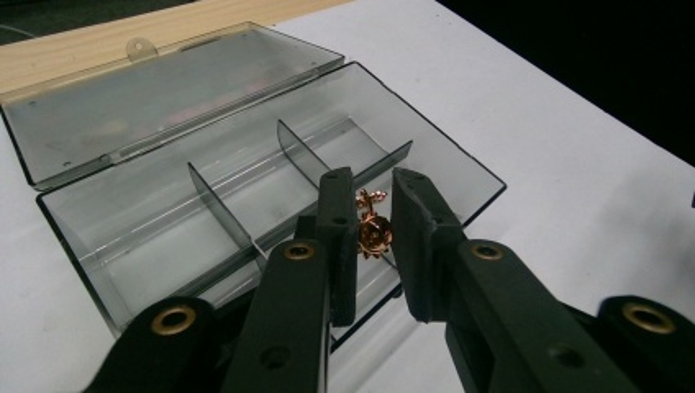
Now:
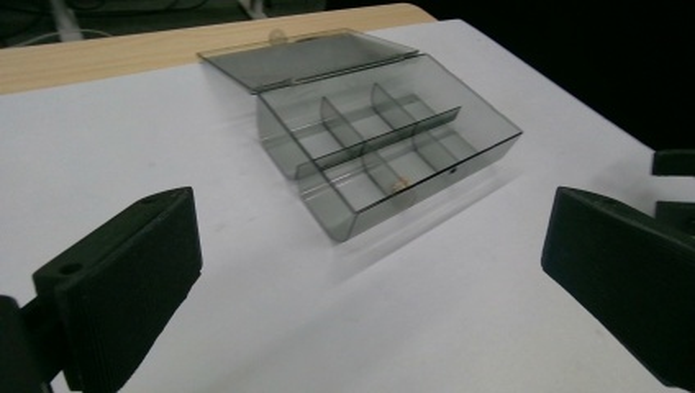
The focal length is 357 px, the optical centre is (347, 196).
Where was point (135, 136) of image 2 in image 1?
out of view
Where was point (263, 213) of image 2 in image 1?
out of view
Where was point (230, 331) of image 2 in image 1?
out of view
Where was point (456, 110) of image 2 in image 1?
[405, 148]
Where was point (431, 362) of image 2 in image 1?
out of view
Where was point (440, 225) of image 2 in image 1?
[388, 361]
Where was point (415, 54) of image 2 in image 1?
[337, 67]
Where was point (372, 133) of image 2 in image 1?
[282, 199]
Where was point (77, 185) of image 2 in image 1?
out of view
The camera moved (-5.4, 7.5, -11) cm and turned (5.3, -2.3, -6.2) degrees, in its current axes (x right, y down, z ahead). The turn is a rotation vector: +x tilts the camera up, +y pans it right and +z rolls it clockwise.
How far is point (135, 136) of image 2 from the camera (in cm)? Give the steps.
Match in image 1: out of view, so can't triangulate
Depth by eye ≈ 26.7 cm
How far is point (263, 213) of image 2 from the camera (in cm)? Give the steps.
Match in image 1: out of view, so can't triangulate
Depth by eye ≈ 24.8 cm
